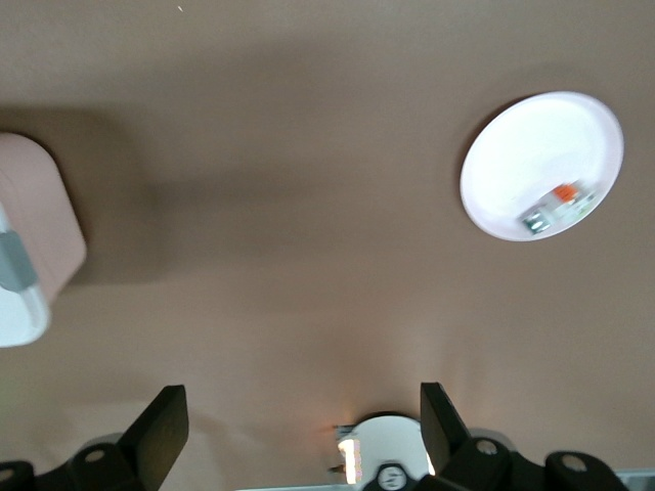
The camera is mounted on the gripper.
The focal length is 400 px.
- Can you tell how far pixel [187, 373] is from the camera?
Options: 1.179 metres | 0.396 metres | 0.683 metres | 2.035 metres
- 0.683 metres
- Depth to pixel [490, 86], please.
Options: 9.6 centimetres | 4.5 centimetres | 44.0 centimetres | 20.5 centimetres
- 44.0 centimetres
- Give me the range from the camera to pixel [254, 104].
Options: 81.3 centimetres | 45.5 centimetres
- 45.5 centimetres
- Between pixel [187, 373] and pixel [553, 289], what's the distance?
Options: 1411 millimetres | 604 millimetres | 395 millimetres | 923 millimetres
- 604 millimetres
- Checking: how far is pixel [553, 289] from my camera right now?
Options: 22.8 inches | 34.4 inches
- 22.8 inches
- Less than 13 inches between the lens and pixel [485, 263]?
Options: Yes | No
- No
